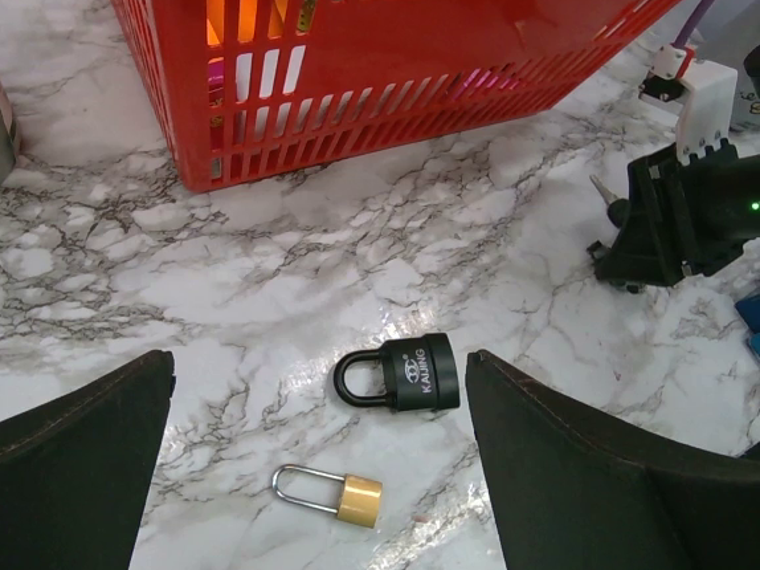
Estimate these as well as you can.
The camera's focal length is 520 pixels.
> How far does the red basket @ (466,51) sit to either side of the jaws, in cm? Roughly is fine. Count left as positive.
-9
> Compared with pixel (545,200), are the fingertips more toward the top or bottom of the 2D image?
bottom
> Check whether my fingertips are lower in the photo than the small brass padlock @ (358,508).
no
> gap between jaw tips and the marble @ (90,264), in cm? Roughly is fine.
27
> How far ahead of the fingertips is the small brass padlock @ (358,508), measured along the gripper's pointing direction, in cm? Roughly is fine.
3
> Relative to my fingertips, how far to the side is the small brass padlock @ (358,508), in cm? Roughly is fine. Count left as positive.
-2
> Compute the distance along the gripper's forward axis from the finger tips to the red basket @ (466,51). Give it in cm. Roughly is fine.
26
